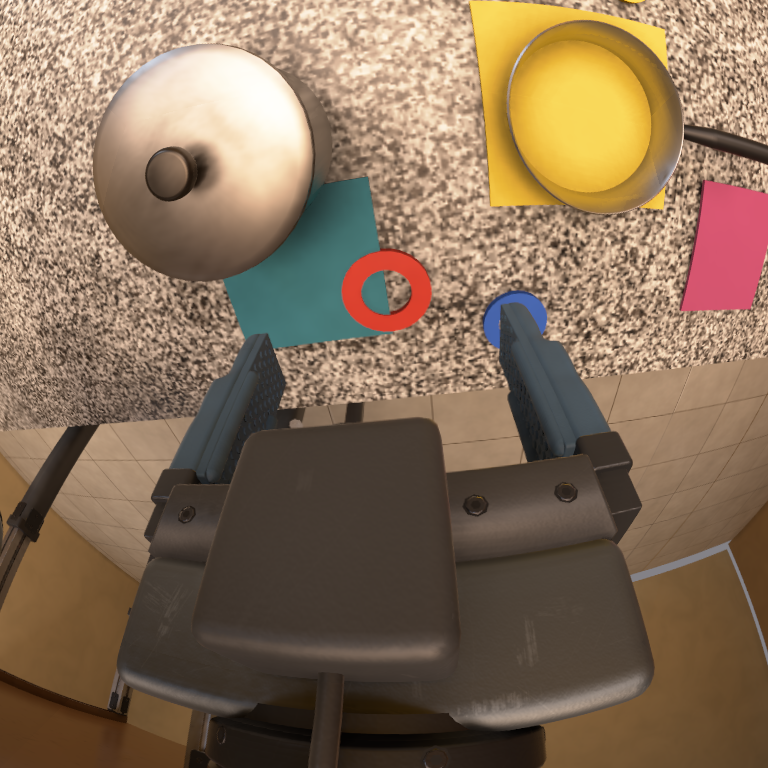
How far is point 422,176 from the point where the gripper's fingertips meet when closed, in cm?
23.6

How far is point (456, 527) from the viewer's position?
0.064m

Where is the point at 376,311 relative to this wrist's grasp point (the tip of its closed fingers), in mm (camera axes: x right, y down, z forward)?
(-9, -60, 240)

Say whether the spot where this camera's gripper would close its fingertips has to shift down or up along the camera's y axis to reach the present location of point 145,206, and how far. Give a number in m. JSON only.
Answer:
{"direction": "up", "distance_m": 0.111}

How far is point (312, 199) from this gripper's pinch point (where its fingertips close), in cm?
20.9

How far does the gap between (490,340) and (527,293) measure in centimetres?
6.8

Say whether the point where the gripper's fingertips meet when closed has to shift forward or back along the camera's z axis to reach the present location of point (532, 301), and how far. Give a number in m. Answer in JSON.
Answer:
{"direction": "forward", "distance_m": 0.225}

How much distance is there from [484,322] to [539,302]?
0.065 m

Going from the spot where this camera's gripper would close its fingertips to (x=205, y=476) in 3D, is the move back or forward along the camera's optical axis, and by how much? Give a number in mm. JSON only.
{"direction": "back", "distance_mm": 61}

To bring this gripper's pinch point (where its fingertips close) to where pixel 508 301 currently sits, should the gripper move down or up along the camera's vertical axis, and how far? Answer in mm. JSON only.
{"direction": "up", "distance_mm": 71}

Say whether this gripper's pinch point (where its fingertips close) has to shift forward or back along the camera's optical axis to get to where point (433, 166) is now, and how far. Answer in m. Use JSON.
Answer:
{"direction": "forward", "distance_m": 0.150}

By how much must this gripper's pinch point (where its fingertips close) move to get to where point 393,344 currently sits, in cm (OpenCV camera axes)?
(1.0, -2.9, 27.4)

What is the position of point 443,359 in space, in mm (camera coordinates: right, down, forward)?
(70, -29, 444)

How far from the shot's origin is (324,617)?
3.5 centimetres

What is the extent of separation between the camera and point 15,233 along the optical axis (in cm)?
31.5

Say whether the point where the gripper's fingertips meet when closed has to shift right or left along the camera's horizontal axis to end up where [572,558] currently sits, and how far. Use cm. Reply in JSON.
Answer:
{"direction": "right", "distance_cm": 3.1}

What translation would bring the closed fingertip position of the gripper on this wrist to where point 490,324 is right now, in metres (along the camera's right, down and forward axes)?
(0.116, -0.049, 0.245)

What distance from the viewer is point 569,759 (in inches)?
75.74

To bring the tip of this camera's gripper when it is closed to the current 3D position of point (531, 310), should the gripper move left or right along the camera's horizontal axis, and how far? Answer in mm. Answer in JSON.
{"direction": "right", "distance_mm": 160}
